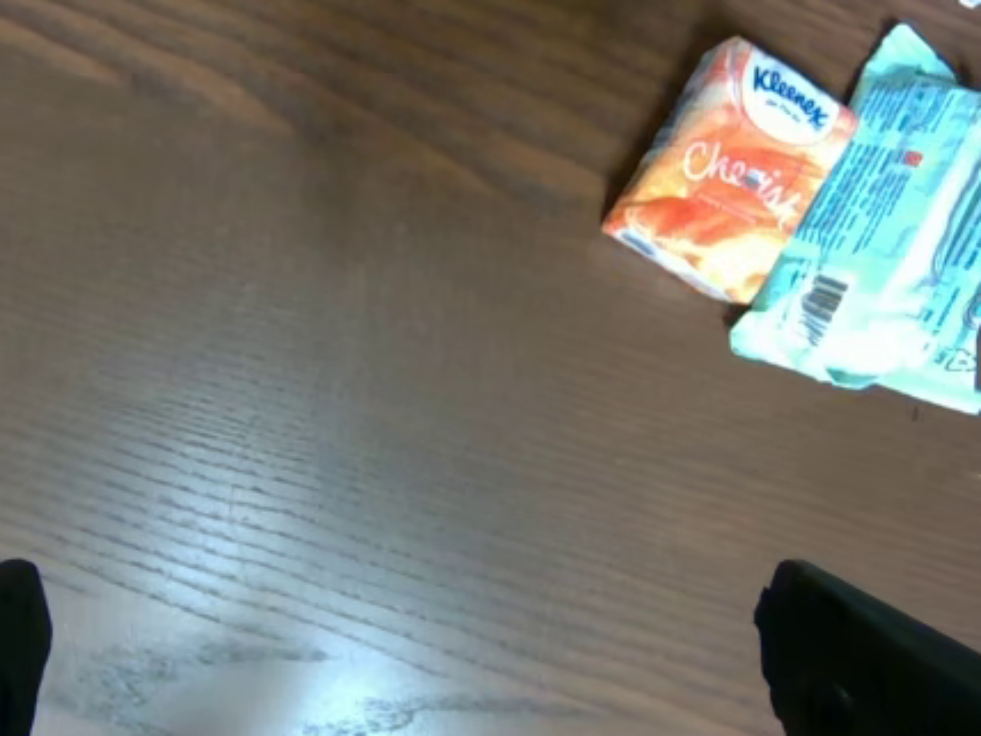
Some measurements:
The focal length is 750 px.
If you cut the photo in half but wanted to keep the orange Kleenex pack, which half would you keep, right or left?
Right
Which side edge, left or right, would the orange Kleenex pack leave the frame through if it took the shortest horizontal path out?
Right
